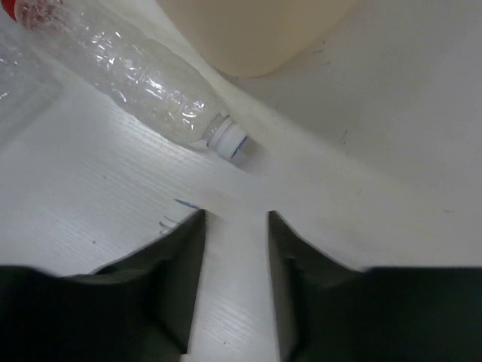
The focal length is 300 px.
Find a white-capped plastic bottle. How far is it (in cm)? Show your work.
Position in the image: (151, 83)
Edge pixels: (107, 93), (148, 37)
Size in the image = sqrt((148 - 107)^2 + (93 - 37)^2) = 69 px
Real size: about 6.8 cm
Distance from the camera = focal length * real size / size in the image = 300 * 6.8 / 69 = 29.6 cm
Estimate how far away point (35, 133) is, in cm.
28.3
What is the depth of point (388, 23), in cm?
28.7
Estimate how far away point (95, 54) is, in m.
0.286
